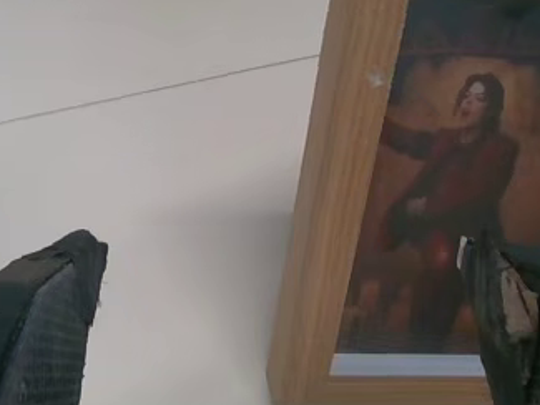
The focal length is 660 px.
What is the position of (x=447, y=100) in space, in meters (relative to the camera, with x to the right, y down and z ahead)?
(0.053, -0.031, 0.200)

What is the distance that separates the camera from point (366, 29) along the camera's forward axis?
0.175 m

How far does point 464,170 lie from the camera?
21.2cm

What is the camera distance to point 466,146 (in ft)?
0.685

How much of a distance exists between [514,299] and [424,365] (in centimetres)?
15.7

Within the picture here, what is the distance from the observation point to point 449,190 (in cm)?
21.4

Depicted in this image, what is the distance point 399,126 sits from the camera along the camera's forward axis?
0.200 metres

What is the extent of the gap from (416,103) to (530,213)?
61mm

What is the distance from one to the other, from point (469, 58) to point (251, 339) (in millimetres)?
135

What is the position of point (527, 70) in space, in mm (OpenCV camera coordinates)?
(78, -40, 202)

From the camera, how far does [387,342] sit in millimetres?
231

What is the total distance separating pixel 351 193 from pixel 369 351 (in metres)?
0.065

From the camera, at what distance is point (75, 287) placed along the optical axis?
91 millimetres

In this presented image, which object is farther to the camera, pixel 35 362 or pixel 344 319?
pixel 344 319

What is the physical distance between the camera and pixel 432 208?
21.5 centimetres

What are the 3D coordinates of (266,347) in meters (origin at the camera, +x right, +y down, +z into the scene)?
(-0.002, 0.058, 0.260)

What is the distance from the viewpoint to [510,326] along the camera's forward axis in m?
0.087

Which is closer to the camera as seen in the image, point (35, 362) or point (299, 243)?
point (35, 362)

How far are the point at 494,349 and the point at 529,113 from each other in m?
0.135
